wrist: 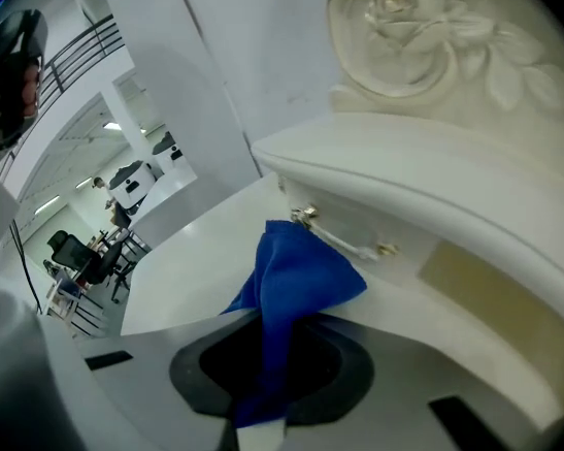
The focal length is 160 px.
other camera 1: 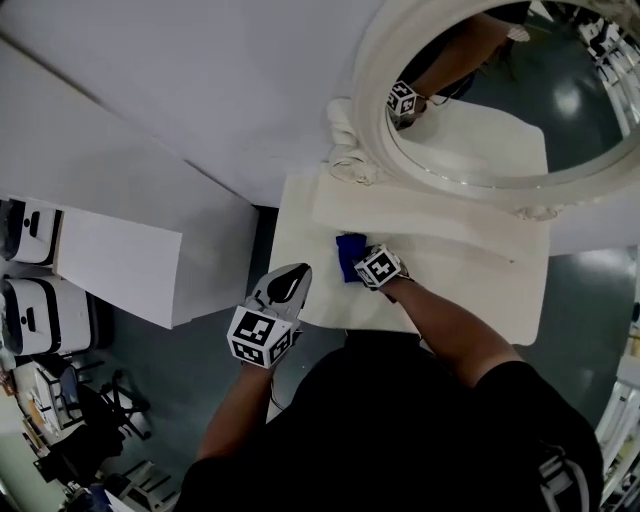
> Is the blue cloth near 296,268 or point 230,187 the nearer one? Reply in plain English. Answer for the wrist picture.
The blue cloth near 296,268 is closer to the camera.
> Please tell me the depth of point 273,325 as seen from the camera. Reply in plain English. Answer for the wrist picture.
That's 6.8 centimeters.
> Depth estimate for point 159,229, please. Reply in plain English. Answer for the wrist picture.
Close to 55.1 centimeters.
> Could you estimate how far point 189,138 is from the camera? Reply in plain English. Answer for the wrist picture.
Roughly 48.0 centimeters.
